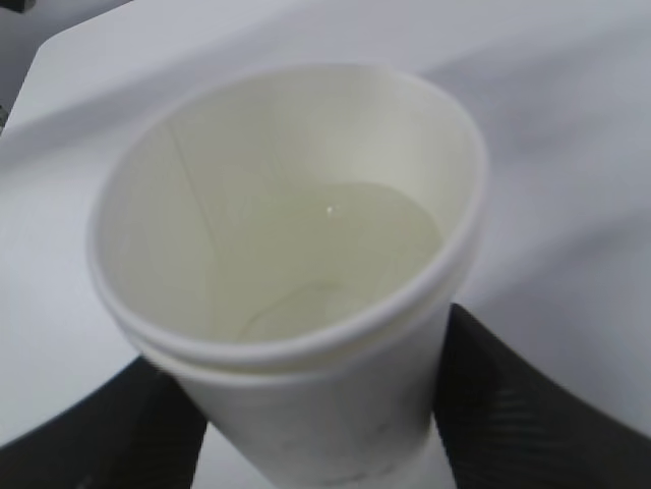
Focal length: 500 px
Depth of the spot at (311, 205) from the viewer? Relative to the camera, the spot at (311, 205) sits at a depth of 13.2 centimeters.
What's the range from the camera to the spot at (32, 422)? The camera sees the spot at (32, 422) at a depth of 22.4 centimeters.
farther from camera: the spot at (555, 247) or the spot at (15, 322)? In terms of distance to the camera, between the spot at (555, 247) and the spot at (15, 322) the larger belongs to the spot at (15, 322).
